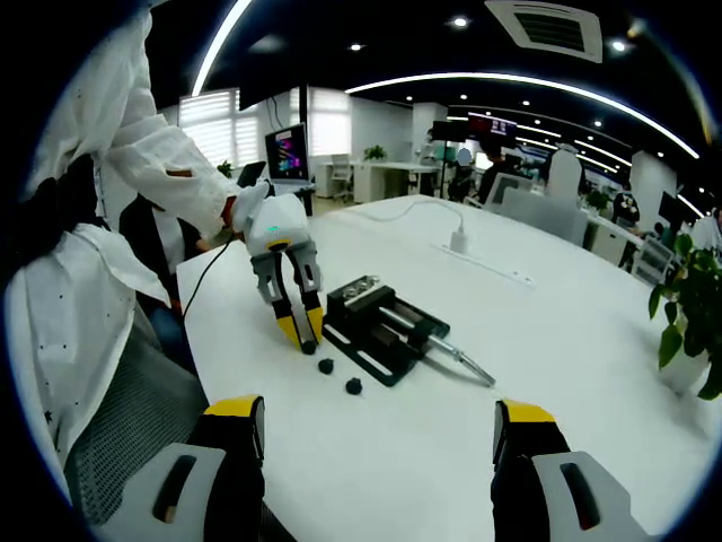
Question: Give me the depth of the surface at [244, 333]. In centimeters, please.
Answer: 31.8 cm.

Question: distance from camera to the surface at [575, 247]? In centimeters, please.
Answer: 71.5 cm.

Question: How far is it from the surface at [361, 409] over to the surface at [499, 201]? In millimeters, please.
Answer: 2092 mm.

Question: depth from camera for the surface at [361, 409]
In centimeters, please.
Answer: 23.1 cm.

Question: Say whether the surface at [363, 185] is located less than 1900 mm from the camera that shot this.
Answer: No.

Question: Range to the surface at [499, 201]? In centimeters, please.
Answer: 177.1 cm.

